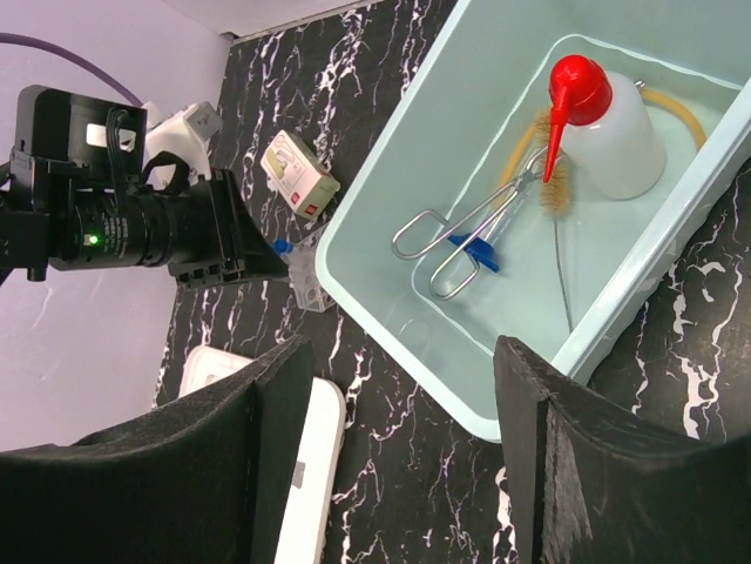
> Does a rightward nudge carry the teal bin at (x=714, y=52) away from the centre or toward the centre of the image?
away from the centre
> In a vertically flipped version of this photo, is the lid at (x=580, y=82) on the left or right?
right
